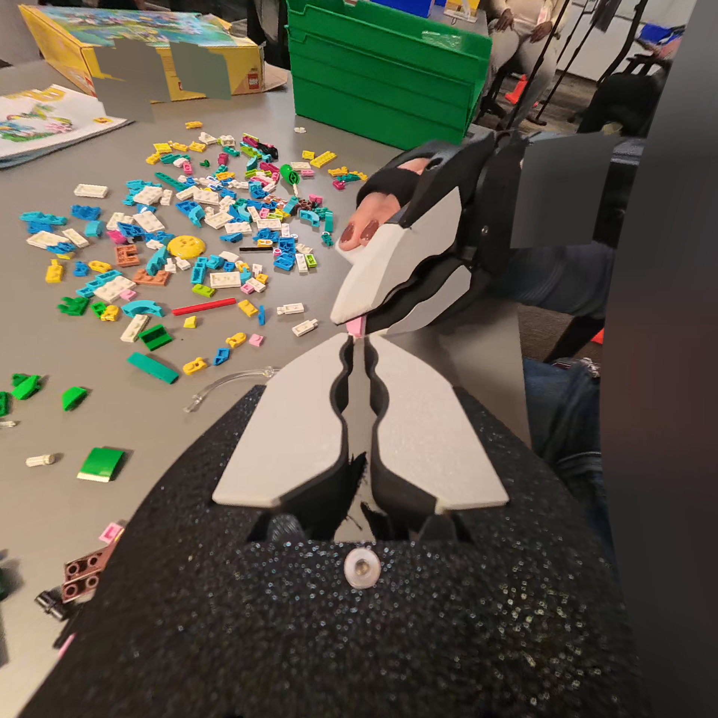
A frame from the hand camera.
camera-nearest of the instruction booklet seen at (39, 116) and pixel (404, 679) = Pixel (404, 679).
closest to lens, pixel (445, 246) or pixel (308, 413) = Pixel (308, 413).
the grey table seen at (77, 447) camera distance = 6.9 in.
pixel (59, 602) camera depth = 5.3 in.
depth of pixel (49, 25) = 15.5 in.
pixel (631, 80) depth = 76.8 in.
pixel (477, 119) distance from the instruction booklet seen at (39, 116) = 143.2 in.
